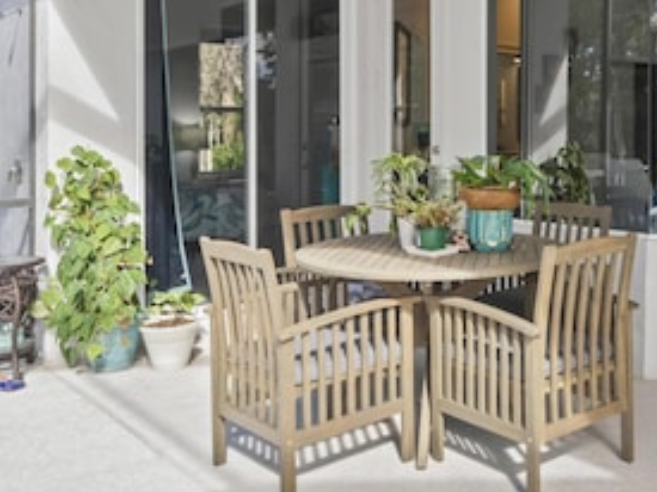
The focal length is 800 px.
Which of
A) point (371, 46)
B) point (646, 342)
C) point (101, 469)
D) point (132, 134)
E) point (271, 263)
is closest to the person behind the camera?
point (271, 263)

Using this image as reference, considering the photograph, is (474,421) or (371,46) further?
(371,46)

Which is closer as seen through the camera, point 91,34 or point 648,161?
point 648,161

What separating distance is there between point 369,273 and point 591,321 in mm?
847

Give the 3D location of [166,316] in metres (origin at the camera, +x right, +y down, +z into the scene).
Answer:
(-0.86, 0.37, 4.82)

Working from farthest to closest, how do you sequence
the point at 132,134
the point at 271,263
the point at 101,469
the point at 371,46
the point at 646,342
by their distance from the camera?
the point at 371,46
the point at 132,134
the point at 646,342
the point at 101,469
the point at 271,263

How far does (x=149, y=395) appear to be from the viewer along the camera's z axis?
4.30m

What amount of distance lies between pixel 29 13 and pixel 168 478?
2774 millimetres

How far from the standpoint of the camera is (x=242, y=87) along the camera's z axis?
17.3ft

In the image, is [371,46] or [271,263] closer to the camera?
[271,263]

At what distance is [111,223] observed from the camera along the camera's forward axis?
15.0 feet

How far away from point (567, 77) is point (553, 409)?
2285mm

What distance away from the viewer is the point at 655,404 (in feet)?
12.0

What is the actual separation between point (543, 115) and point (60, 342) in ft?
9.52

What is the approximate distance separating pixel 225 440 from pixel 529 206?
219 centimetres

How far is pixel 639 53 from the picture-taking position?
3.98m

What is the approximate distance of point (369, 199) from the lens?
19.1 ft

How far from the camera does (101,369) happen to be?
4.72 m

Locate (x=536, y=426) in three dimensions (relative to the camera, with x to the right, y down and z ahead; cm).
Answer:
(71, 61, 273)

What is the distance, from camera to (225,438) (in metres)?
3.47

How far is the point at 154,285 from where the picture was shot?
5.09 m

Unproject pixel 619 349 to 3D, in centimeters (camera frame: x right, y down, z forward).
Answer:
(111, 40, 298)

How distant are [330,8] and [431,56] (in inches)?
34.0
